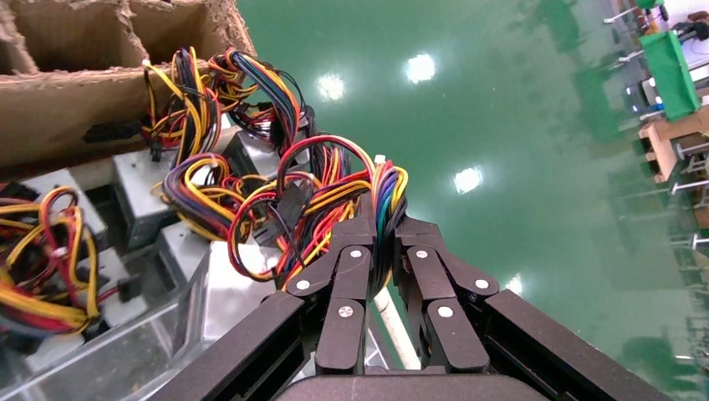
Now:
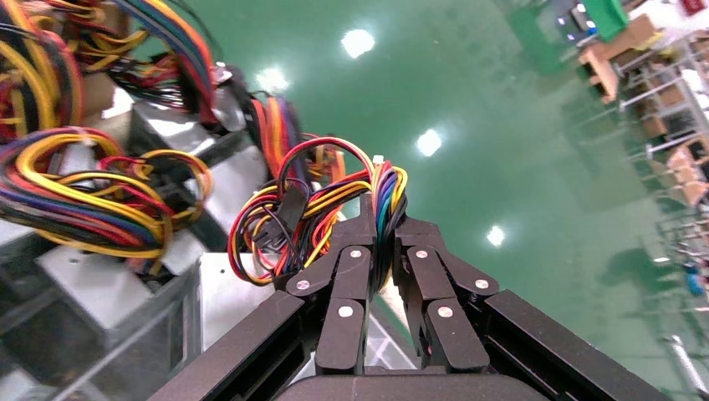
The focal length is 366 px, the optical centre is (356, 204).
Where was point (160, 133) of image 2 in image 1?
[251, 156]
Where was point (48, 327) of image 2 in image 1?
[141, 272]
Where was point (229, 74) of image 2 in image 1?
[307, 122]
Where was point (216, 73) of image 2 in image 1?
[300, 121]
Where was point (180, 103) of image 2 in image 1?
[269, 137]
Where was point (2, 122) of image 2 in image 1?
[167, 140]
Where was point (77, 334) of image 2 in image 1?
[157, 282]
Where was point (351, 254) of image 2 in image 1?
on the gripper
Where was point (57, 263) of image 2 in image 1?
[173, 234]
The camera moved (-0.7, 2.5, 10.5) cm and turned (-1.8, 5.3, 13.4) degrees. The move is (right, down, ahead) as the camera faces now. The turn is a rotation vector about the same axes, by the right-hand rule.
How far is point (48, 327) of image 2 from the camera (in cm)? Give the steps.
Match in image 1: (141, 272)
Lens distortion: small
Without the rotation = (141, 272) rotated by (1.8, -5.3, -13.4) degrees = (117, 318)
Parallax in x = 117 - 48 = 69 px
Pixels from centre = 117 - 356 = -239 px
Depth = (focal length * move right - pixels from centre * move ahead) / parallax = (366 * (-0.7) - (-239) * 10.5) / 69 = (-256.2 - (-2509.5)) / 69 = 2253.3 / 69 = 32.7 cm
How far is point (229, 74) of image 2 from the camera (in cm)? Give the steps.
Match in image 1: (307, 122)
Lens distortion: small
Without the rotation = (307, 122) rotated by (1.8, -5.3, -13.4) degrees = (252, 126)
Parallax in y = 126 - 74 = 52 px
Pixels from centre = 126 - 204 = -78 px
Depth = (focal length * move down - pixels from centre * move ahead) / parallax = (366 * 2.5 - (-78) * 10.5) / 52 = (915 - (-819)) / 52 = 1734 / 52 = 33.3 cm
